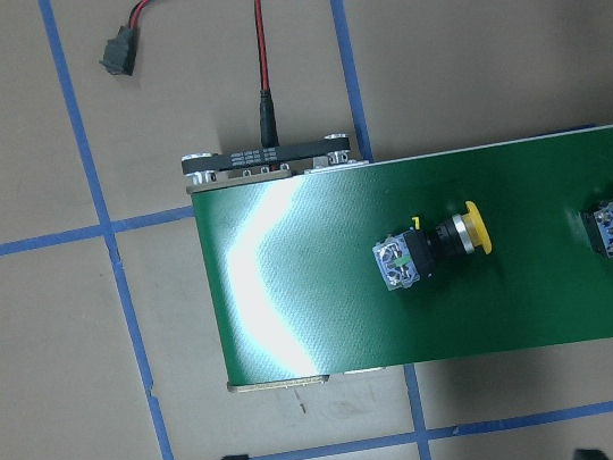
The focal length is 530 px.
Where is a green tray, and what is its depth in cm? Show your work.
Pixel: (307, 307)
Opposite edges: (458, 151), (488, 351)
Span in pixels = √((488 − 458)² + (351 − 151)²) = 202 px
Actual span ≈ 14.6 cm
Distance from the camera = focal length × actual span / span in pixels = 530 × 14.6 / 202 = 38.3 cm
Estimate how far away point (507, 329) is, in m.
0.386
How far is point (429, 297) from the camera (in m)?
0.386
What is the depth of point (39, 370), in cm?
49.5
